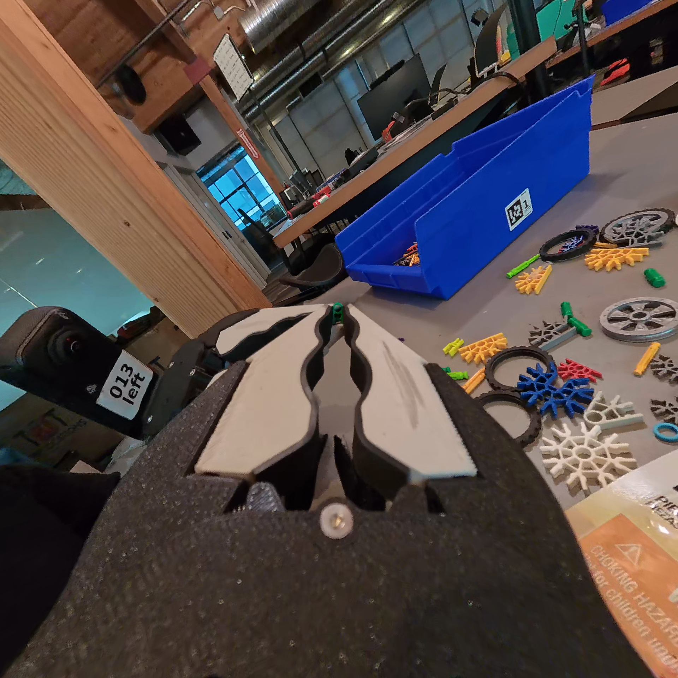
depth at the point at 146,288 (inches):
25.5
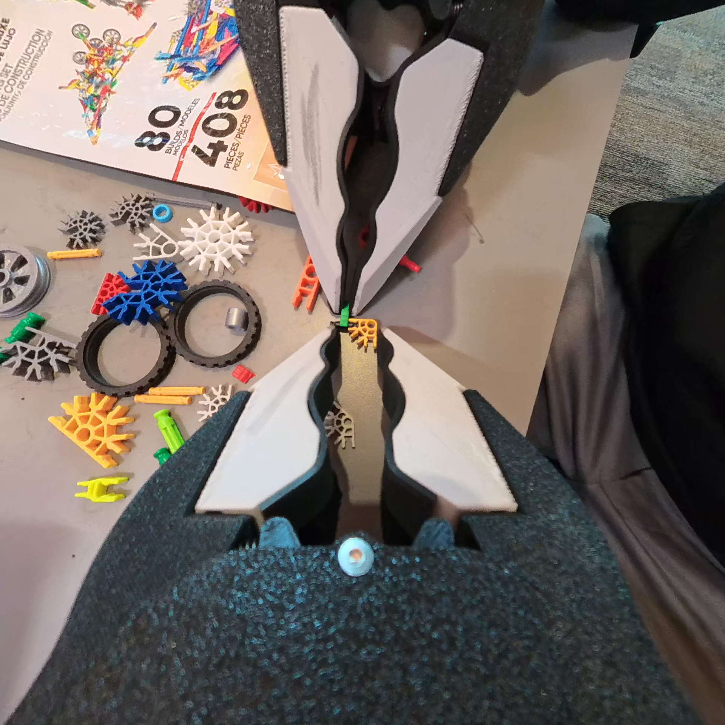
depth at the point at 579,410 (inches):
9.8
